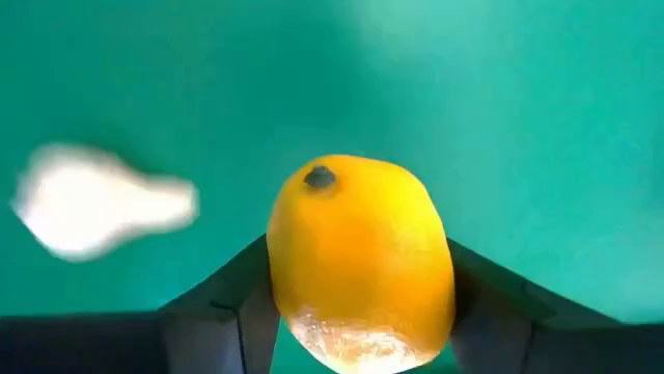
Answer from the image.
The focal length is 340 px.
Query: How far from the camera would you say the yellow-orange oval fruit at pixel (358, 261) is? (Unit: mm) Just the number.
Result: 71
